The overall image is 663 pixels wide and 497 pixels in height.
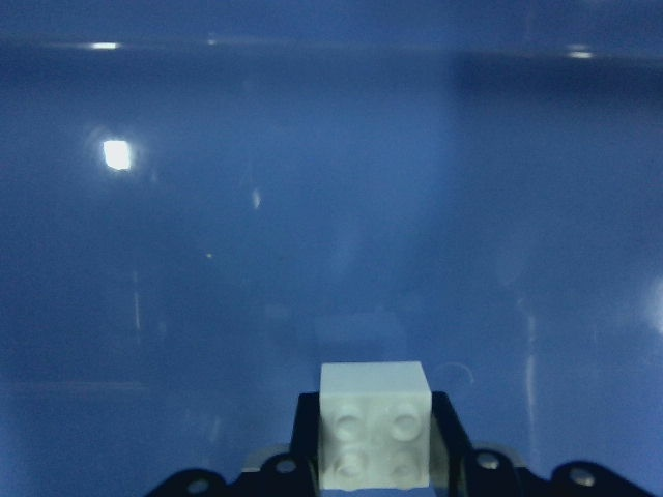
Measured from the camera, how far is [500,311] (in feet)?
0.54

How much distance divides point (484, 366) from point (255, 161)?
10.5cm

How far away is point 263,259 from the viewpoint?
0.497 ft

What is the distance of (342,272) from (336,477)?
61mm

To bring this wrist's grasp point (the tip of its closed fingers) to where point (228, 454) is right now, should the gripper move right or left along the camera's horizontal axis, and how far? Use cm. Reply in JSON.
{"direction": "left", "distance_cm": 5.0}

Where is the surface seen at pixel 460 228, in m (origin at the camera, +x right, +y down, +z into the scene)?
(0.040, -0.007, 0.154)

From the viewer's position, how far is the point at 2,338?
0.499 feet

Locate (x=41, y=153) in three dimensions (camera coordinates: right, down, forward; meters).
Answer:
(-0.083, -0.028, 0.137)

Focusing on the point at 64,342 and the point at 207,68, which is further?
the point at 64,342

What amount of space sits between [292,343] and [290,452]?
0.151ft

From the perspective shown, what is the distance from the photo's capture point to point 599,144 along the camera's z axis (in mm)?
149

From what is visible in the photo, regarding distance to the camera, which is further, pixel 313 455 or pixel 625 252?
pixel 625 252

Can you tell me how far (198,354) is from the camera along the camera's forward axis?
0.16 meters

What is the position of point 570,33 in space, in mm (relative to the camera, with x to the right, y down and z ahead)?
(66, -61, 135)

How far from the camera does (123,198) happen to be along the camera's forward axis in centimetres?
14.2

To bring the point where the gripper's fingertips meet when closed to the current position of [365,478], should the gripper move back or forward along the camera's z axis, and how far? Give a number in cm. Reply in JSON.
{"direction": "back", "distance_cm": 2.0}

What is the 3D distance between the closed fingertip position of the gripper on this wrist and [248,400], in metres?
0.04

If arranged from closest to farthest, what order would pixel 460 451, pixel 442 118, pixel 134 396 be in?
pixel 460 451 → pixel 442 118 → pixel 134 396

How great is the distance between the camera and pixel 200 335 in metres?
0.16

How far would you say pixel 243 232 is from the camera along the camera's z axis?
0.15 m

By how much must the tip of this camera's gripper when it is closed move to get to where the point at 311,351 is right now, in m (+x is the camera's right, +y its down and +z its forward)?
(-0.020, -0.023, 0.002)

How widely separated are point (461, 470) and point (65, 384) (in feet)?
0.42

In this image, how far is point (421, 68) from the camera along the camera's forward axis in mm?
137

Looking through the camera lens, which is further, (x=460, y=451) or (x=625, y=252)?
(x=625, y=252)

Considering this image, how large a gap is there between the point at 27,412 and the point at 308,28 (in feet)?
0.50

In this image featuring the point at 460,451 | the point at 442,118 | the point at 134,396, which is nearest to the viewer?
the point at 460,451

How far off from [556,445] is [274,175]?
14.7cm
